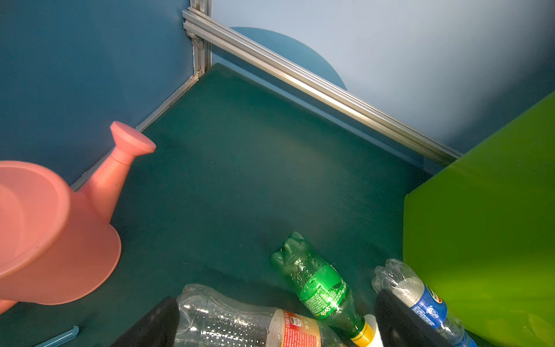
How would the gripper need to translate, in its own coordinates, for its tips to touch the red-label bottle seen at (240, 324)? Tell me briefly.
The move is 3.7 centimetres left, 14.3 centimetres down and 7.3 centimetres forward.
Exercise: find the lateral displacement from the fingertips to the green bottle seen at (318, 285). Tell me briefly.
Estimate: 5.9 centimetres right.
By how much should the gripper move forward to bring its tips level with the green bottle seen at (318, 285)? Tell me briefly.
10.9 centimetres from the fingertips.
